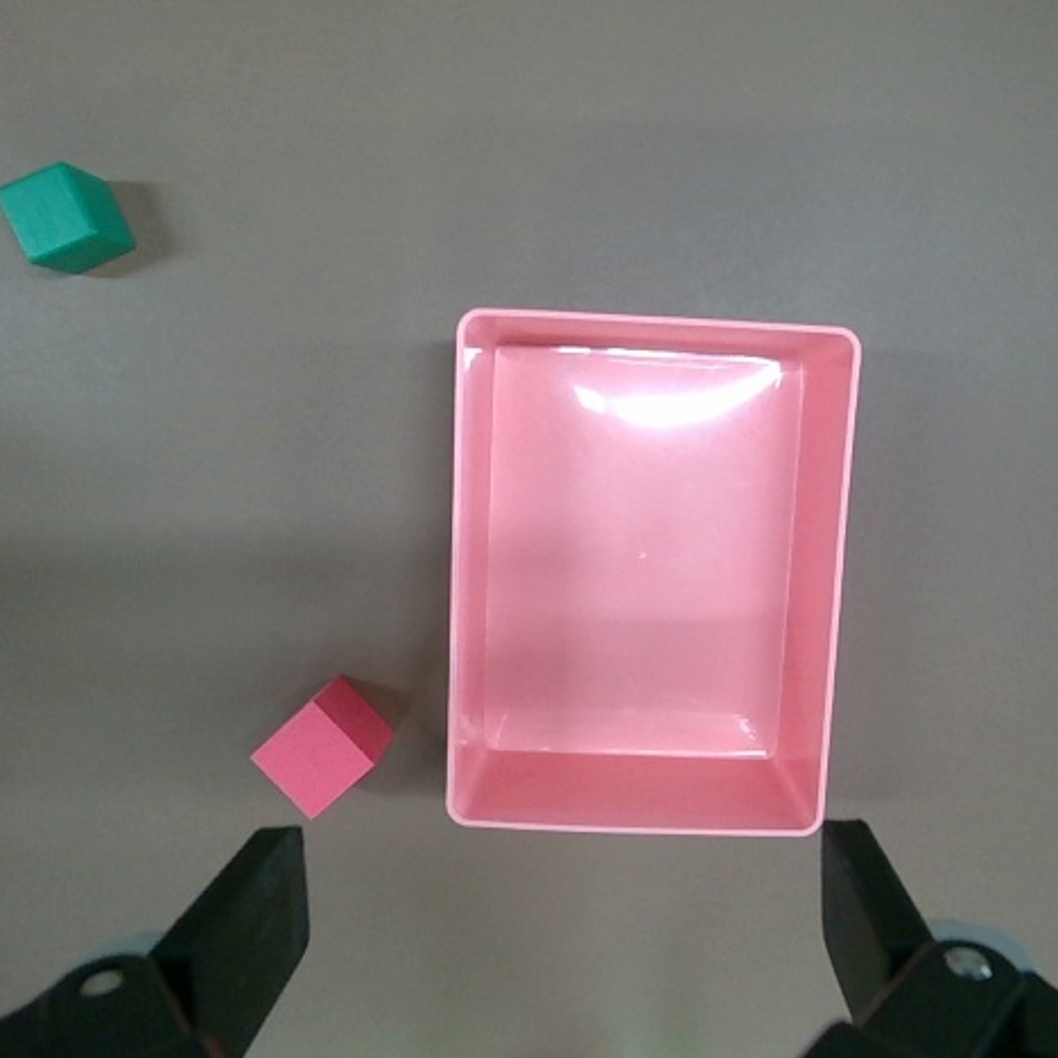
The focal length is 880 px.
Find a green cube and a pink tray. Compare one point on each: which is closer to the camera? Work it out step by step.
Green cube: pixel (62, 211), depth ≈ 54.5 cm
Pink tray: pixel (649, 505), depth ≈ 62.6 cm
Comparison: 54.5 < 62.6
Closer to the camera: green cube
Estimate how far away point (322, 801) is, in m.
0.588
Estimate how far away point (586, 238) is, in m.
0.603
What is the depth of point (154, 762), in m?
0.643
